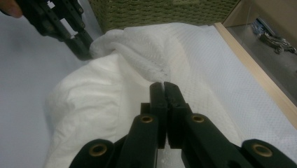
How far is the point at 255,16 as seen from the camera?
1.356m

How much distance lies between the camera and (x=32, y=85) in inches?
9.20

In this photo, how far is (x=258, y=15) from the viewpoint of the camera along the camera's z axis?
136.2 centimetres

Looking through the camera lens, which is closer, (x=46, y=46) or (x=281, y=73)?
(x=46, y=46)

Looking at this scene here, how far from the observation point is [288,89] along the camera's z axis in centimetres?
112.4

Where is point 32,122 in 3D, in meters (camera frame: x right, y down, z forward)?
(-0.160, 0.054, 0.209)

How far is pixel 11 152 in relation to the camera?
0.619 feet

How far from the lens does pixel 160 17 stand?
340 mm

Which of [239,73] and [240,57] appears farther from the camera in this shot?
[240,57]

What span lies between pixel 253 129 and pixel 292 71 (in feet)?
4.559

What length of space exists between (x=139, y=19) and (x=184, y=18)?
0.122 metres

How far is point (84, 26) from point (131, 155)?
0.784 feet

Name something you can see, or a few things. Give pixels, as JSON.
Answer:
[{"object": "cloth", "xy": [105, 92]}]

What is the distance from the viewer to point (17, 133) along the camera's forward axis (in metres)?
0.199

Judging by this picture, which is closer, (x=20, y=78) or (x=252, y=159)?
(x=252, y=159)

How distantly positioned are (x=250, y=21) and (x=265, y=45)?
0.859 feet

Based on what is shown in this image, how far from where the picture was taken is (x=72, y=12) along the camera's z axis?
216 mm

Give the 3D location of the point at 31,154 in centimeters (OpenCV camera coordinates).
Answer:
(-14.7, 8.9, 19.1)
